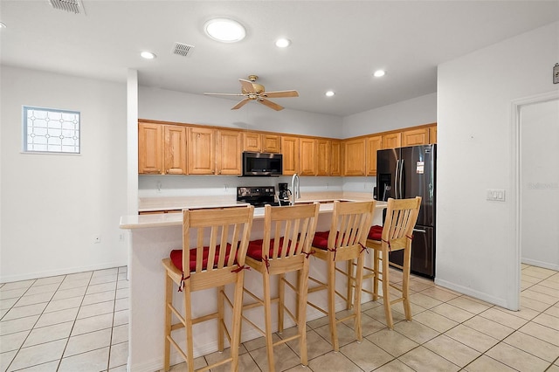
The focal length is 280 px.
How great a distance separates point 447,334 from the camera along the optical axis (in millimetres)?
2344

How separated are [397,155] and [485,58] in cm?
152

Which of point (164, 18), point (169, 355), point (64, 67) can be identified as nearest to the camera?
point (169, 355)

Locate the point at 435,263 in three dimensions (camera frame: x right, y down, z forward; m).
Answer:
(2.01, 1.00, 3.55)

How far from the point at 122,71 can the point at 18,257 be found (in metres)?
2.79

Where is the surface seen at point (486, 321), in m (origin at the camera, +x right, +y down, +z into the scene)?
(1.93, 1.27, 2.57)

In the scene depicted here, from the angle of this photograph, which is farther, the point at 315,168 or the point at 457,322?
the point at 315,168

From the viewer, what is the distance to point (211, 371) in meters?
1.89

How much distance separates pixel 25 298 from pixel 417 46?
5.12 meters

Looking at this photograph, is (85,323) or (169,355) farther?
(85,323)

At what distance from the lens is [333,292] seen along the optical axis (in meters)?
2.11

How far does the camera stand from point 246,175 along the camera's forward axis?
4.75m

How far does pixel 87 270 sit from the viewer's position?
13.0 feet

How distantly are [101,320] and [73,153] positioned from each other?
2.49 m

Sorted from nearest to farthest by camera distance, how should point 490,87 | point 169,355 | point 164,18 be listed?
point 169,355 → point 164,18 → point 490,87

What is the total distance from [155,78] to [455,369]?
15.0ft

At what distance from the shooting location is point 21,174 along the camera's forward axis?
11.8 feet

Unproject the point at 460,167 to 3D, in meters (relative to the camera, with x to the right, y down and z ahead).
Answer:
(2.11, -0.22, 3.21)

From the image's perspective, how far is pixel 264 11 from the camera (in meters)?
2.38

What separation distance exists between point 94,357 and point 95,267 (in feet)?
7.75

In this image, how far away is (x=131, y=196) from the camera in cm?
357

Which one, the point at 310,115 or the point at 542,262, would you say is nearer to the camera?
the point at 542,262

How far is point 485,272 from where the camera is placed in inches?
118
